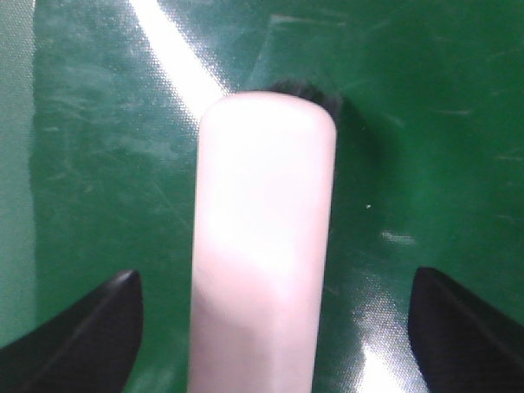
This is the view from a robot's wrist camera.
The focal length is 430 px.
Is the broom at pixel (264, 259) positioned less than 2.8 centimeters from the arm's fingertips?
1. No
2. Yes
2. Yes

